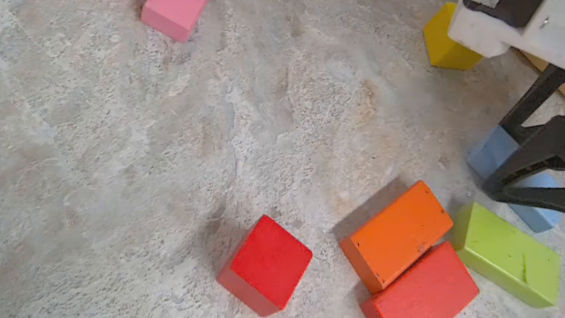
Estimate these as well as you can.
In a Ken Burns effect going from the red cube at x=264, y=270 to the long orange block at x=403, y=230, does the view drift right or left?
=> Right.
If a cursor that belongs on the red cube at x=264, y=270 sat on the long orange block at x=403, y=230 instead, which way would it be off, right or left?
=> Right.
